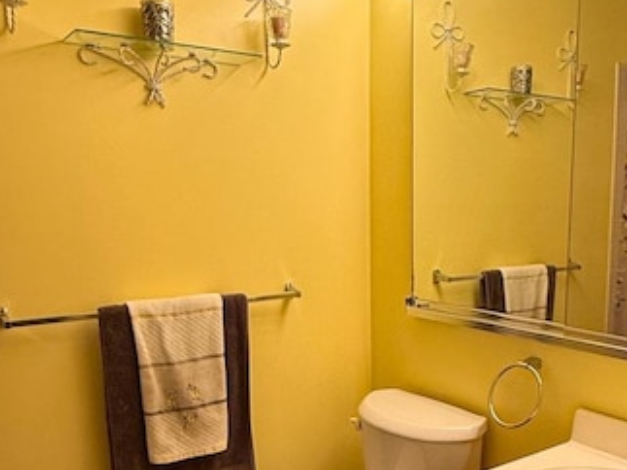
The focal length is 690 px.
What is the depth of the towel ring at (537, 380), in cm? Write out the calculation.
Endpoints: (514, 361), (514, 430)
True size ≈ 18.2 cm
Apparent size = 430 - 361 = 69 px
Depth = focal length * true size / apparent size = 690 * 18.2 / 69 = 182.0 cm
